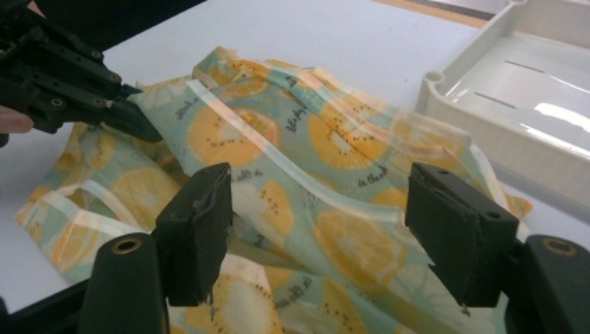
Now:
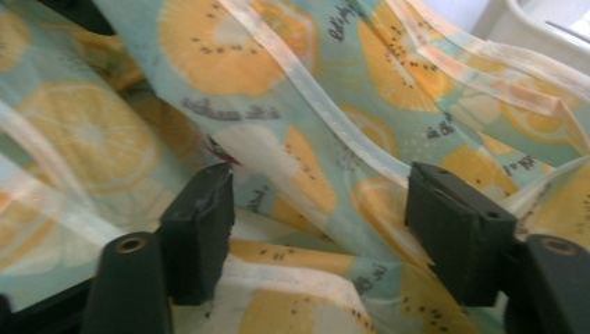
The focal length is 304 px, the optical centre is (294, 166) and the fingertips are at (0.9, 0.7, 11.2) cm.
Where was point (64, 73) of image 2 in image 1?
[133, 163]
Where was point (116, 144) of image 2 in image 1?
[162, 202]
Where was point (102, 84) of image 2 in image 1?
[155, 166]
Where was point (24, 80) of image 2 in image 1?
[112, 171]
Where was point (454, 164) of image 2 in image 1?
[381, 202]
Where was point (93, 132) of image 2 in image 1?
[149, 197]
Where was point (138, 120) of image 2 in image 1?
[176, 186]
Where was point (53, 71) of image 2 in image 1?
[127, 164]
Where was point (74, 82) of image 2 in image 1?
[139, 168]
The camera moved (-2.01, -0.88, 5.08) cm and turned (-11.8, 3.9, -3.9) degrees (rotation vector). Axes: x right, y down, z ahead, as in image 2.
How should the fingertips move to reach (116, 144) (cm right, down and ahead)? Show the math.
In image 1: (162, 202)
Lens distortion: small, but there's too little parallax to triangulate reliably
Estimated depth ≈ 11.0 cm
Right of the camera = (x - centre x) · depth / focal length = (116 - 294) · 11.0 / 304 = -6.4 cm
Down from the camera = (y - centre y) · depth / focal length = (144 - 166) · 11.0 / 304 = -0.8 cm
Offset = (right, down, depth) - fingertips = (-6.4, -0.8, 11.0) - (0.9, 0.7, 11.2) = (-7.3, -1.5, -0.2) cm
Between the fingers? no
